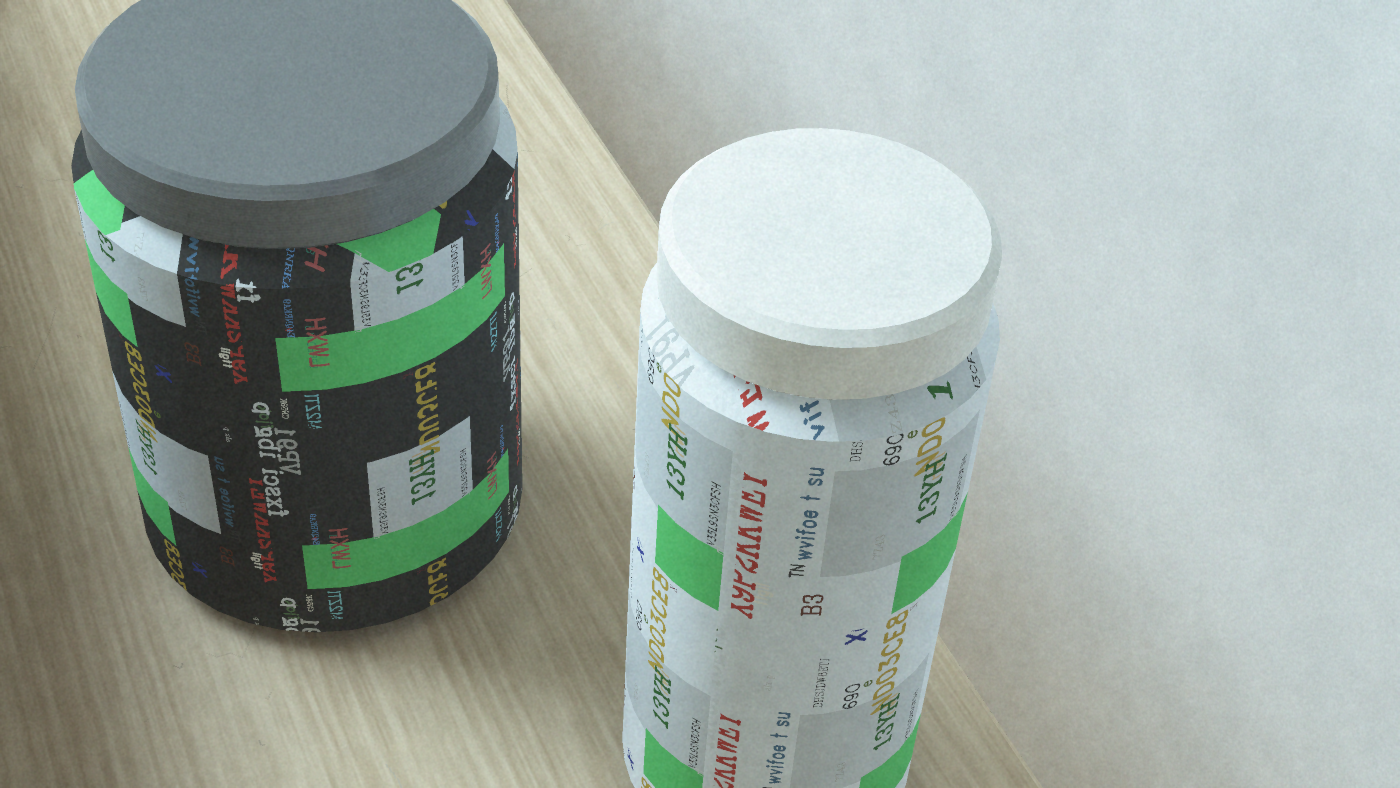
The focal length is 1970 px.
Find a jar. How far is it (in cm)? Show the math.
Location: (801, 459)
Edges: (634, 453), (972, 468)
Size in the image = sqrt((972 - 634)^2 + (468 - 453)^2) = 338 px
Actual size: about 5.9 cm
Depth = focal length * actual size / size in the image = 1970 * 5.9 / 338 = 34.4 cm
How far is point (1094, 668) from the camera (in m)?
0.77
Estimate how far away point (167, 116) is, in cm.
37.0
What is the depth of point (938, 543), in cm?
34.7
